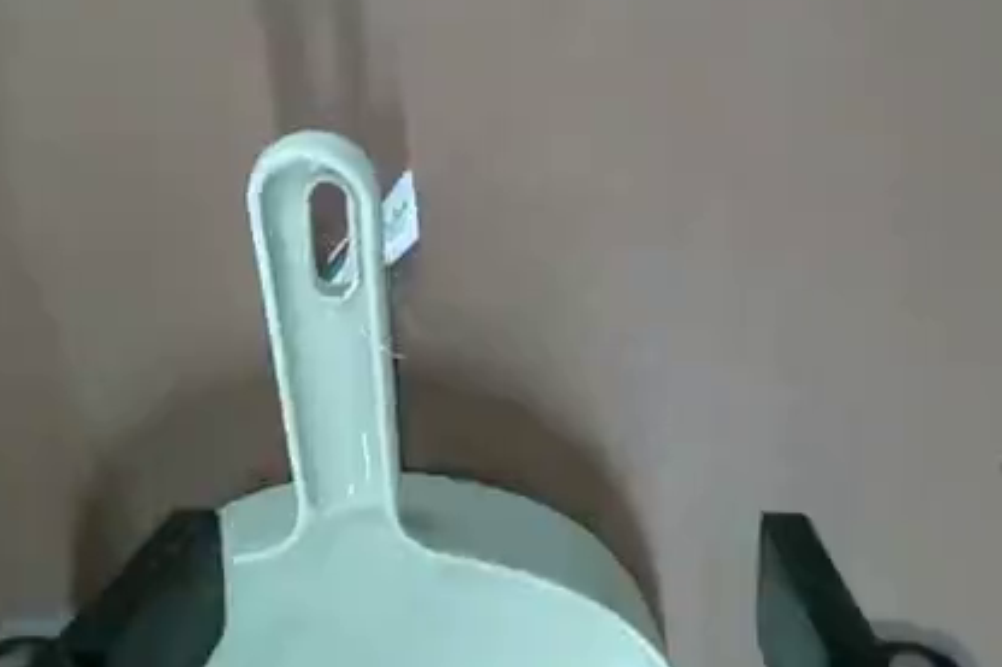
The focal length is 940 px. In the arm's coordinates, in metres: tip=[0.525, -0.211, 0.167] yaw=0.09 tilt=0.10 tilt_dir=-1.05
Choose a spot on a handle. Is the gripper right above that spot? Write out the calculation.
Handle: at (323, 307)
Going straight down, the gripper lands at: (509, 267)
Error right in the picture: about -0.049 m
Error up in the picture: about 0.008 m, after correcting for the viewing angle (in raw pixels, the point is below the landing spot)
Picture right, in the arm's axes = (cos(yaw), sin(yaw)) = (cos(0.09), sin(0.09)) = (0.996, 0.090)
Picture up, in the arm's axes = (-sin(yaw), cos(yaw)) = (-0.090, 0.996)
Move = error right * picture right + error up * picture up = -0.049 * (0.996, 0.090) + 0.008 * (-0.090, 0.996) = (-0.050, 0.004) m
Goal = tip + move = (0.525, -0.211) + (-0.050, 0.004) = (0.475, -0.207) m
Distance to move = sqrt((-0.050)^2 + 0.004^2) = 0.050 m
Lined up (within 0.02 m)? 0.050 >= 0.02, so no
